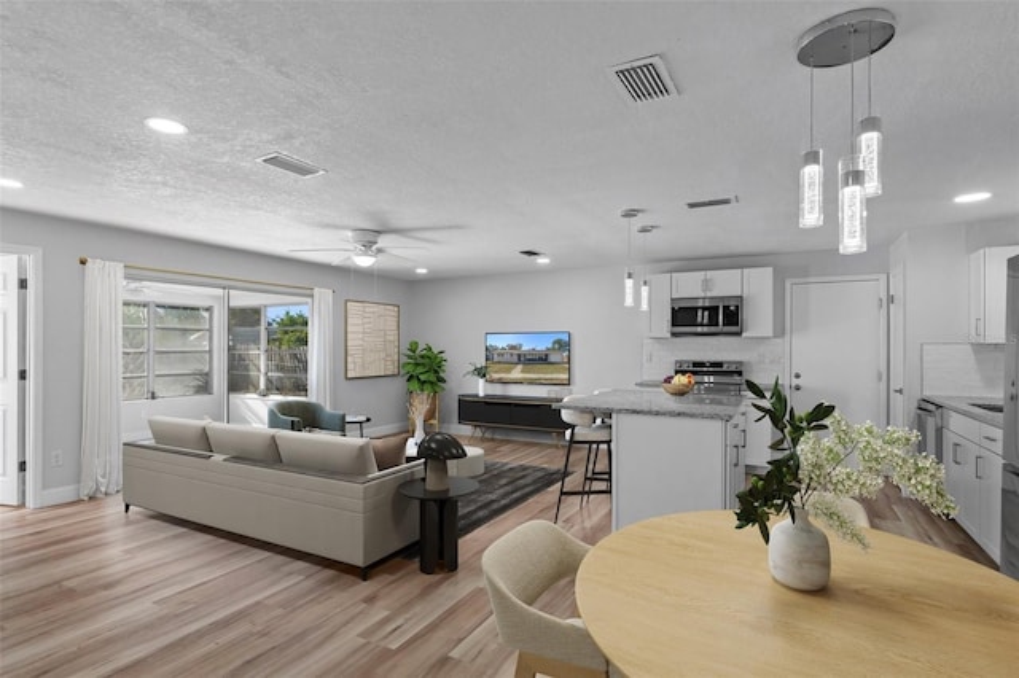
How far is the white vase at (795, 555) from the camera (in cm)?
132.2
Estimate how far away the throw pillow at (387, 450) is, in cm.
350.0
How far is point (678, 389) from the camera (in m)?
3.91
